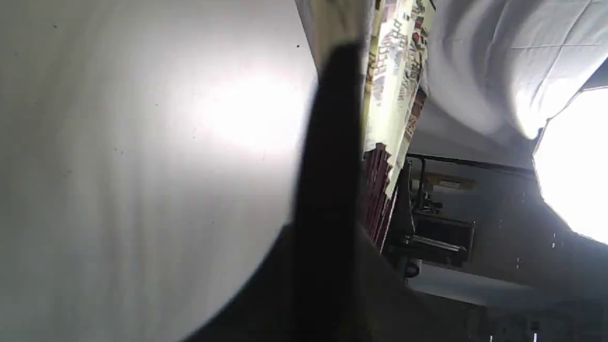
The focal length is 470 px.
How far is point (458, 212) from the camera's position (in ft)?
21.019

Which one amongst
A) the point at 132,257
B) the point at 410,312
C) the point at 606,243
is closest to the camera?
the point at 410,312

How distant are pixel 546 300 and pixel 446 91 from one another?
412.3 cm

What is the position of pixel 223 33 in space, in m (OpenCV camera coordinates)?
(-0.075, -0.128, 0.438)

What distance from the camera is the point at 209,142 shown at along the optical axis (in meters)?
0.449

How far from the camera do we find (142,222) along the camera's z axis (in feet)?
1.194

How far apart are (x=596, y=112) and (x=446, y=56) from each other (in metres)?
1.036

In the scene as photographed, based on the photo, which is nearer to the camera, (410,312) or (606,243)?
(410,312)

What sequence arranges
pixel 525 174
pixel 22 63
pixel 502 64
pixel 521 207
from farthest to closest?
pixel 521 207 → pixel 525 174 → pixel 502 64 → pixel 22 63

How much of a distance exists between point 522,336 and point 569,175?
3802 mm

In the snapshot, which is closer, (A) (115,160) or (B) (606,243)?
(A) (115,160)

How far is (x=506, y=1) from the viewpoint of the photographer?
1.672 m

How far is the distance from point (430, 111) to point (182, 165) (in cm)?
235.1

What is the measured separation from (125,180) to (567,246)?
575.4 centimetres

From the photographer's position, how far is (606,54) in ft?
6.183

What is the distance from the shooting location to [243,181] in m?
0.552

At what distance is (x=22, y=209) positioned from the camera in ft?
0.822

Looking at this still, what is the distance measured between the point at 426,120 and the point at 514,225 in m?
3.827

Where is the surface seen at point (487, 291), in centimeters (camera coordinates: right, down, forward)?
(230.8, 150.3, 605.6)

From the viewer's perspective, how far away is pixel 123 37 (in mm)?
303

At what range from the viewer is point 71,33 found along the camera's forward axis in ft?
0.857

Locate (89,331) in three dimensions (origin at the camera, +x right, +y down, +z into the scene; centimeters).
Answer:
(-14.2, 10.6, 32.5)

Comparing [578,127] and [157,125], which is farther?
[578,127]
